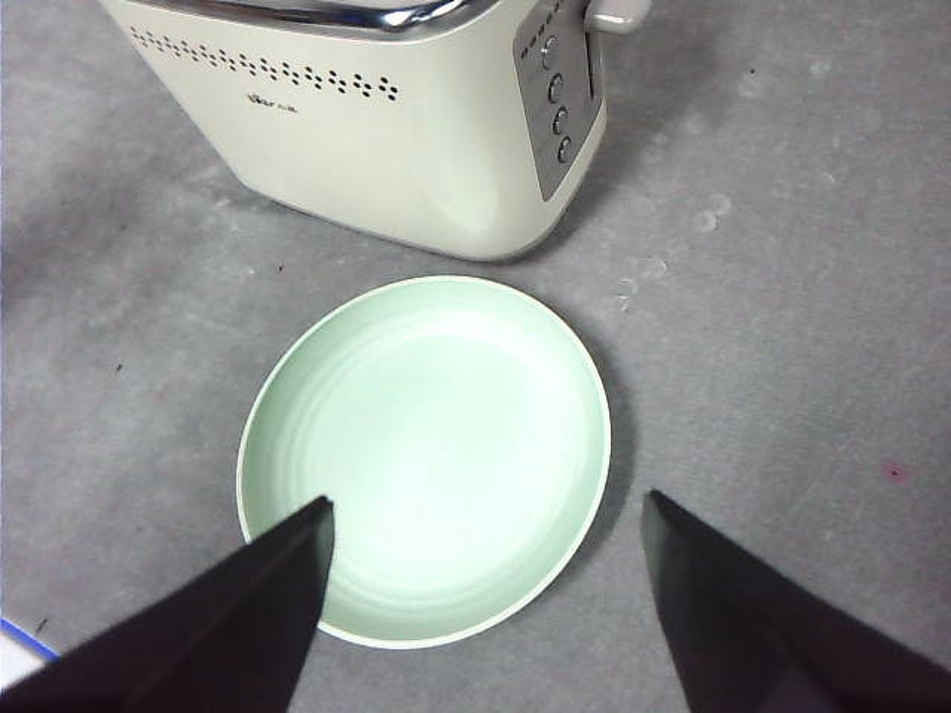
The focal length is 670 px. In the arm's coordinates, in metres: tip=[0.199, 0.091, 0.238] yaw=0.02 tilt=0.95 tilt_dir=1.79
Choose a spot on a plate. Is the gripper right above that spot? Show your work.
Plate: at (440, 404)
Where the gripper would land: (606, 666)
Error right in the image ≈ -0.079 m
Error up in the image ≈ 0.132 m
Image right, in the arm's axes = (cos(yaw), sin(yaw)) = (cos(0.02), sin(0.02)) = (1.000, 0.020)
Image up, in the arm's axes = (-sin(yaw), cos(yaw)) = (-0.020, 1.000)
Move = error right × image right + error up × image up = -0.079 × (1.000, 0.020) + 0.132 × (-0.020, 1.000) = (-0.082, 0.130) m
Goal = tip + move = (0.199, 0.091) + (-0.082, 0.130) = (0.117, 0.221) m
Length of the move = √((-0.082)² + 0.130²) = 0.154 m
Lined up (within 0.02 m)? 0.154 ≥ 0.02, so no
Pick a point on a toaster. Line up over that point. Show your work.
Toaster: at (437, 125)
Where the gripper would land: (606, 666)
Error right in the image ≈ -0.046 m
Error up in the image ≈ 0.208 m
Image right, in the arm's axes = (cos(yaw), sin(yaw)) = (cos(0.02), sin(0.02)) = (1.000, 0.020)
Image up, in the arm's axes = (-sin(yaw), cos(yaw)) = (-0.020, 1.000)
Move = error right × image right + error up × image up = -0.046 × (1.000, 0.020) + 0.208 × (-0.020, 1.000) = (-0.050, 0.207) m
Goal = tip + move = (0.199, 0.091) + (-0.050, 0.207) = (0.149, 0.298) m
Length of the move = √((-0.050)² + 0.207²) = 0.213 m
Lined up before the move (within 0.02 m)? 0.213 ≥ 0.02, so no
